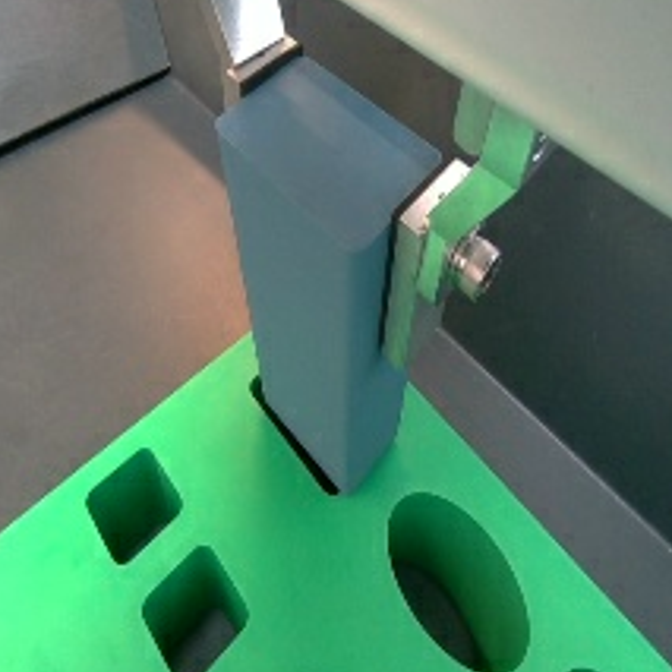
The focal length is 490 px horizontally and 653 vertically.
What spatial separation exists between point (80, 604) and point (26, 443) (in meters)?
0.109

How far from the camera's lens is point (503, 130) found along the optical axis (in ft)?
0.313

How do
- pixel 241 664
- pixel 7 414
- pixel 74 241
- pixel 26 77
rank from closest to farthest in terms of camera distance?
pixel 241 664
pixel 7 414
pixel 74 241
pixel 26 77

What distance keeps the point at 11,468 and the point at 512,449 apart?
0.253 m

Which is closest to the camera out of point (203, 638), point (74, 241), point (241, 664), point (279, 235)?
point (279, 235)

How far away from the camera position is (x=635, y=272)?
0.759 feet

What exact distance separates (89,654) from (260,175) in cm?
12.3

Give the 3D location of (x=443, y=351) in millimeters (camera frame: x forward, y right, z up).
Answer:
(292, 63, -7)

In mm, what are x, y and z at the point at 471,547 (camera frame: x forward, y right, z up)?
(194, 53, -62)

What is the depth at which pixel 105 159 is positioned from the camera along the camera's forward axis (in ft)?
1.145

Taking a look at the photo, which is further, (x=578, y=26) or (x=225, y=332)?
(x=225, y=332)

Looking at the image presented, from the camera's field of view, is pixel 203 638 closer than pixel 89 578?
No

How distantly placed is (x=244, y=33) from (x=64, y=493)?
0.135 metres

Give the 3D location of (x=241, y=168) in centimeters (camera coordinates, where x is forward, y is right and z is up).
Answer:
(12.2, -2.4, 3.1)

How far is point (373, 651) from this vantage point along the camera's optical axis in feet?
0.520

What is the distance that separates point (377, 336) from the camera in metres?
0.137

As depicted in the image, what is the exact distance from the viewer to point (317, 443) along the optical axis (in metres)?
0.178

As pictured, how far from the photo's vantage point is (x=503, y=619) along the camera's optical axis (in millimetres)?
186

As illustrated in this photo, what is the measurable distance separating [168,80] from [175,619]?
33.9 cm

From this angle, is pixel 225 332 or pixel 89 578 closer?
pixel 89 578

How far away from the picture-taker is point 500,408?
276mm

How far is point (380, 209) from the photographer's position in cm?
11.1

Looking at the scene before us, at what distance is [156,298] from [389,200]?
214 millimetres
